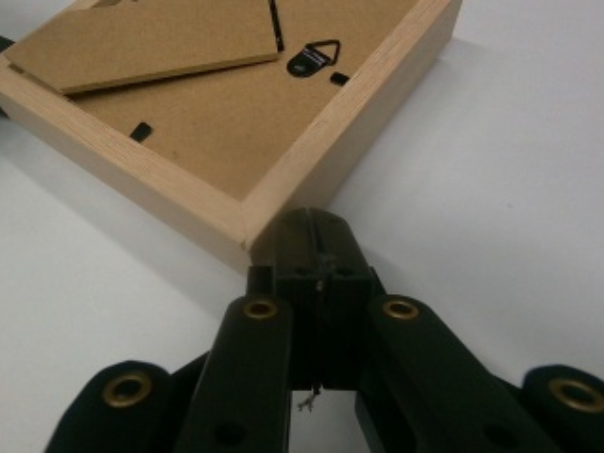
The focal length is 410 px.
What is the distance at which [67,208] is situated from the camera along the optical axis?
136mm

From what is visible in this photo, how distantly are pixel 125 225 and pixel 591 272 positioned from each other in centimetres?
13.9

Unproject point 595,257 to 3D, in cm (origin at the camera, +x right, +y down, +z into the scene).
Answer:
(8.1, 0.9, 12.1)

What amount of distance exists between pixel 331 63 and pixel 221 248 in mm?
66

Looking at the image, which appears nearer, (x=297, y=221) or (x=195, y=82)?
(x=297, y=221)

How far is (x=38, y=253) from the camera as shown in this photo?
0.417ft

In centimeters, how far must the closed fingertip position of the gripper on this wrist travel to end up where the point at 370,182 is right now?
4.0

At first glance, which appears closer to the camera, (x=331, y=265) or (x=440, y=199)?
(x=331, y=265)

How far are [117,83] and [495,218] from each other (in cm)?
12.2

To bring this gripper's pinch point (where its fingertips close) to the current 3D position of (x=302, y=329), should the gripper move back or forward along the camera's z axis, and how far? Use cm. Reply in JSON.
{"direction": "back", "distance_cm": 3.8}

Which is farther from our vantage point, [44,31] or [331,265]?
[44,31]

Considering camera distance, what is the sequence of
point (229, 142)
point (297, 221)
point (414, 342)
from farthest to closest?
point (229, 142), point (297, 221), point (414, 342)

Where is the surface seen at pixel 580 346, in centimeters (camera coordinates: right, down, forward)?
(6.9, 3.0, 10.9)

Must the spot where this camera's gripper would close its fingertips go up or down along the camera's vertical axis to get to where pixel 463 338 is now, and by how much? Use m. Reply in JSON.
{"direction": "down", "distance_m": 0.023}

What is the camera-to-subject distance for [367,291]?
73 mm

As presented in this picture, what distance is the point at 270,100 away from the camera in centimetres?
12.0

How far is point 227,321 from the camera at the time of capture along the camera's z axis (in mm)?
66

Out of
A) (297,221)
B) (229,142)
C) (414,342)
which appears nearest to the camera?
(414,342)

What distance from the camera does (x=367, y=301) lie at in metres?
0.074

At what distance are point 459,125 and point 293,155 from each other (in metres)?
0.074

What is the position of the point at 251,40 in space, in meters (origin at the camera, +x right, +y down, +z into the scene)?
(-0.016, -0.060, 0.130)

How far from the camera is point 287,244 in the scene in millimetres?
81

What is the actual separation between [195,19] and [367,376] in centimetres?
12.4

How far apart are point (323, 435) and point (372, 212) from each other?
6.5 centimetres

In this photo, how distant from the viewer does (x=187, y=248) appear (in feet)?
0.414

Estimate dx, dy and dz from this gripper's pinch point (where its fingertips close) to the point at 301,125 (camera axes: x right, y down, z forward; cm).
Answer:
(0.1, -3.5, 0.2)

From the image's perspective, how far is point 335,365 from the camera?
0.077 metres
